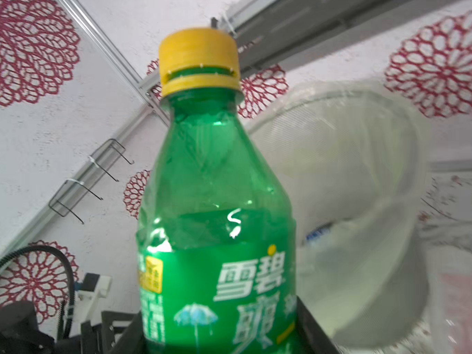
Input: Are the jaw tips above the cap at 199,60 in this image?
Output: No.
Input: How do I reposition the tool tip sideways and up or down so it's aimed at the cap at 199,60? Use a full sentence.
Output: The alignment correction needed for the cap at 199,60 in the gripper's own frame is 0.3 inches left and 3.3 inches up.
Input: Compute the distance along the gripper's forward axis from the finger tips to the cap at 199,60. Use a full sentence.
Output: The along-axis distance from the fingertips to the cap at 199,60 works out to 0.8 inches.
